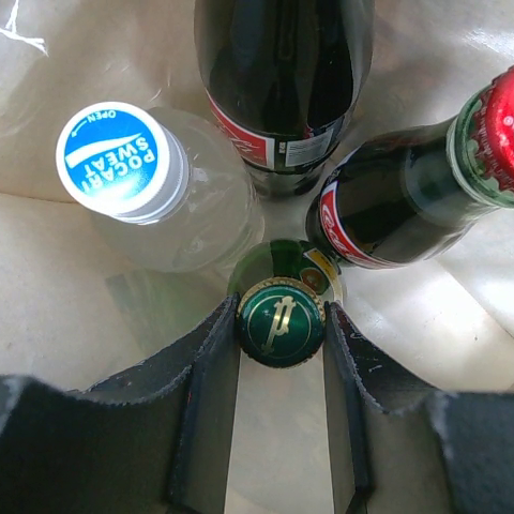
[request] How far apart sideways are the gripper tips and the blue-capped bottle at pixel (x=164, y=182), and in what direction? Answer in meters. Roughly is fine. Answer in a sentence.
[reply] The left/right gap between the gripper fingers and the blue-capped bottle at pixel (x=164, y=182) measures 0.03m to the left.
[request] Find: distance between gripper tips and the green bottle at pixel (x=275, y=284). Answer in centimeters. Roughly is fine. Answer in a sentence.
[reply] The distance from the fingertips to the green bottle at pixel (x=275, y=284) is 2cm.
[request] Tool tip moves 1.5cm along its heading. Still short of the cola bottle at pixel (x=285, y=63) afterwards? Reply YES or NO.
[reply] YES.
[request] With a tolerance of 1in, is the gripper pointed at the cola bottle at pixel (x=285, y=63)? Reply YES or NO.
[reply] NO.
